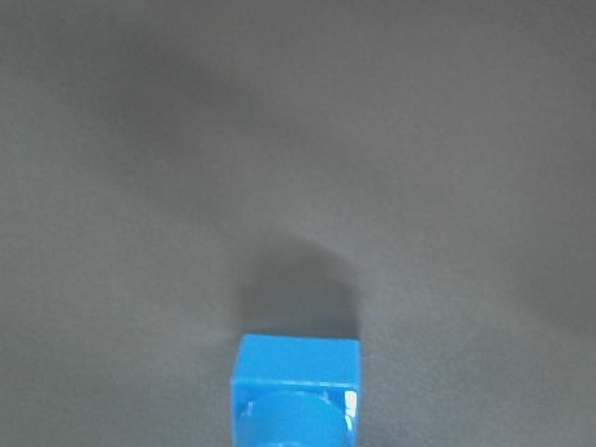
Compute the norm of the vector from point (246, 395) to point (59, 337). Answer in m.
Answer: approximately 0.059 metres
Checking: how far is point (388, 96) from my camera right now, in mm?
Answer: approximately 132 millimetres
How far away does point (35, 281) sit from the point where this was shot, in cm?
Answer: approximately 16.4 centimetres
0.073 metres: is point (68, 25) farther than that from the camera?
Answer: yes
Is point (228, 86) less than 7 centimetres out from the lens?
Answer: no
